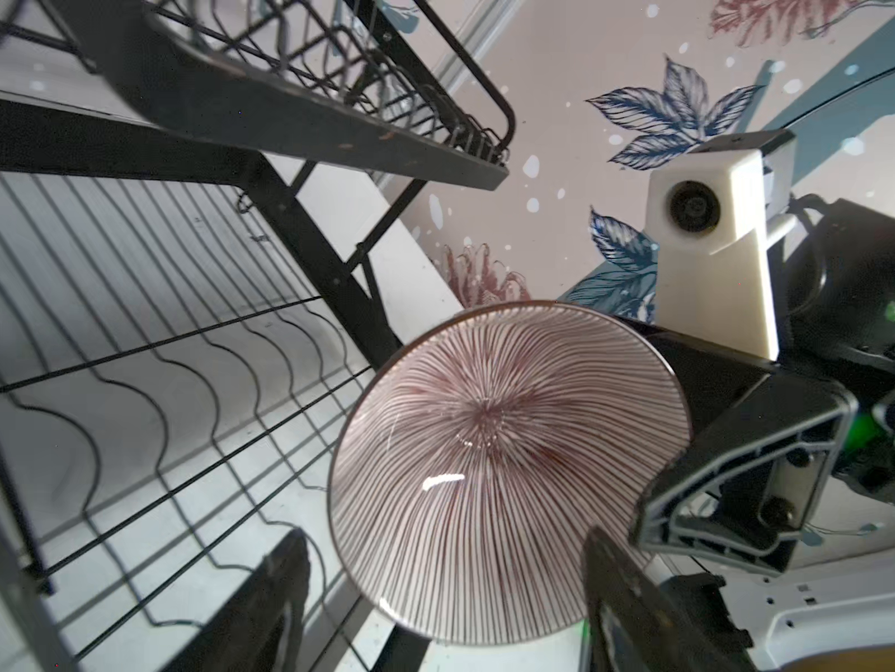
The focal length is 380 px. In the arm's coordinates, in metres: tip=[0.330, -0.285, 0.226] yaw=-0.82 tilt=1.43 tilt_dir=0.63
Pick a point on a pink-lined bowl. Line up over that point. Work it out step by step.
Pink-lined bowl: pixel (502, 466)
Spot straight below the gripper: (351, 598)
Gap right in the picture ≈ 0.042 m
Gap up in the picture ≈ 0.045 m
Picture right, in the arm's axes = (cos(yaw), sin(yaw)) = (cos(-0.82), sin(-0.82)) = (0.682, -0.731)
Picture up, in the arm's axes = (-sin(yaw), cos(yaw)) = (0.731, 0.682)
Move = gap right * picture right + gap up * picture up = 0.042 * (0.682, -0.731) + 0.045 * (0.731, 0.682) = (0.062, 0.000) m
Target = tip + move = (0.330, -0.285) + (0.062, 0.000) = (0.392, -0.285) m
Length of the move = sqrt(0.062^2 + 0.000^2) = 0.062 m
Lined up to begin with (within 0.02 m)? 0.062 >= 0.02, so no
